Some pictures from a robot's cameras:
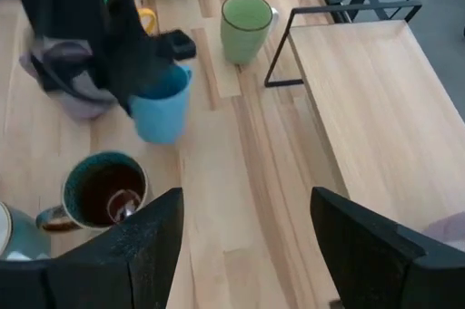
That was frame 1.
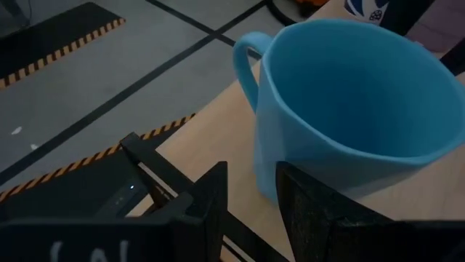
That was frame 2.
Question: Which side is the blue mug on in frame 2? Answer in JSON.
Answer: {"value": "right"}

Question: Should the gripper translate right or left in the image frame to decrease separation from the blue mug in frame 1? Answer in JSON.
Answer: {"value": "left"}

